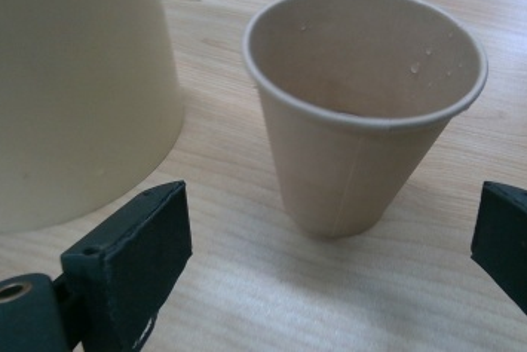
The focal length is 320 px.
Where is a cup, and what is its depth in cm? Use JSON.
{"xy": [365, 64], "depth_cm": 13.9}
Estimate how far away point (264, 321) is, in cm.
12.6
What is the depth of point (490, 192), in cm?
8.1
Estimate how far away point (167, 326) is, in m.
0.124
